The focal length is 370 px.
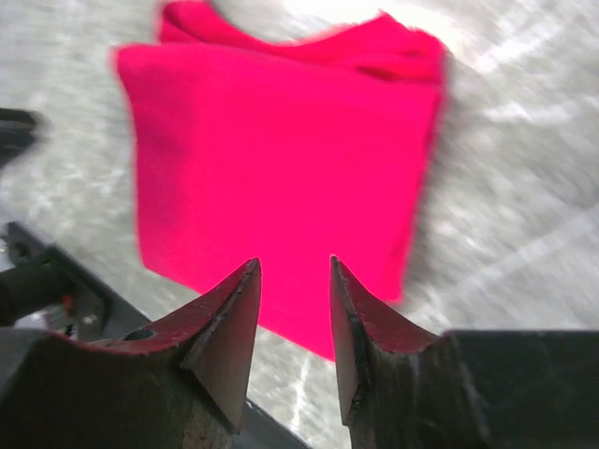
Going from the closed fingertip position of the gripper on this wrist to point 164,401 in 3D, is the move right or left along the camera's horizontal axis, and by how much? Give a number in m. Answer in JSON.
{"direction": "left", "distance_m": 0.017}

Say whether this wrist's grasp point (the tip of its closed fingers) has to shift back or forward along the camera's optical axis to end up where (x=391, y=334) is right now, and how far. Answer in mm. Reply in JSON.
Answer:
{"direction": "back", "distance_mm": 74}

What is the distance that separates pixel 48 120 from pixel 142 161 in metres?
0.179

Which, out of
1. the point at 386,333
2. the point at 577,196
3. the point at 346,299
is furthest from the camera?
the point at 577,196

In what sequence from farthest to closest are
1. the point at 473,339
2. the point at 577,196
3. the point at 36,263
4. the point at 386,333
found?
the point at 36,263 > the point at 577,196 > the point at 386,333 > the point at 473,339

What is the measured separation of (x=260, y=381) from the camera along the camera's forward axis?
14.63 inches

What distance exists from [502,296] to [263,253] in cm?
17.4

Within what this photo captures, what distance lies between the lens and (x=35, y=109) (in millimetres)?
412

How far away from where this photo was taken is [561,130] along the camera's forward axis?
8.03 inches

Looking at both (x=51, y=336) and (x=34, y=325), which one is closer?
(x=51, y=336)

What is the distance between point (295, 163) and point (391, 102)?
8.3 cm

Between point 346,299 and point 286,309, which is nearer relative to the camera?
point 346,299

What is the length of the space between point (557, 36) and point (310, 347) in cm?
26.1

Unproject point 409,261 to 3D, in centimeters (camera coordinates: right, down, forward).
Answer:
(7.4, 2.8, 26.5)

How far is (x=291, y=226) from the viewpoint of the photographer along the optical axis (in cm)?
27.5

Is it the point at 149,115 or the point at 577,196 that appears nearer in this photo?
the point at 577,196

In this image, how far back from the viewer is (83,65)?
1.173 feet

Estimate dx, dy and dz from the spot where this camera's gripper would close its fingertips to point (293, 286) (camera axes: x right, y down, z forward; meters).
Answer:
(-0.005, 0.032, 0.140)

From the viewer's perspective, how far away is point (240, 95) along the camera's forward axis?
256 millimetres

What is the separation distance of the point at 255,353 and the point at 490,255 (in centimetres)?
23.8

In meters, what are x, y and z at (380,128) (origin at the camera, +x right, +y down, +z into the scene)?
(0.042, -0.055, 0.213)

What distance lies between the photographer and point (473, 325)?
25.8 cm

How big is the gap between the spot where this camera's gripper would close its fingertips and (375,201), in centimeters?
10.6

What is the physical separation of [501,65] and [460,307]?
0.518 feet

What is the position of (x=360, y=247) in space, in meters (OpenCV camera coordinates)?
(0.037, 0.017, 0.253)

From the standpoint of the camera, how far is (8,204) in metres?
0.499

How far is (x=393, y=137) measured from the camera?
21.1cm
